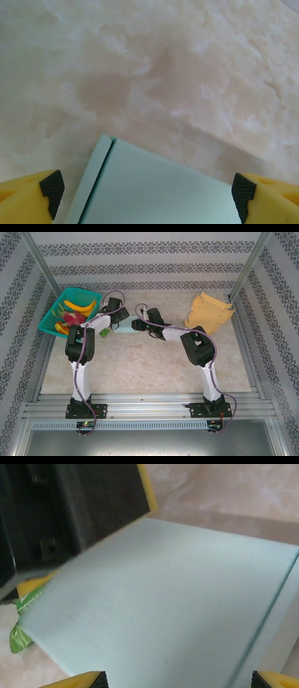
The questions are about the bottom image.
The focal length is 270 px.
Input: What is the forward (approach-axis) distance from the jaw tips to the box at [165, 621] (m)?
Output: around 0.043 m
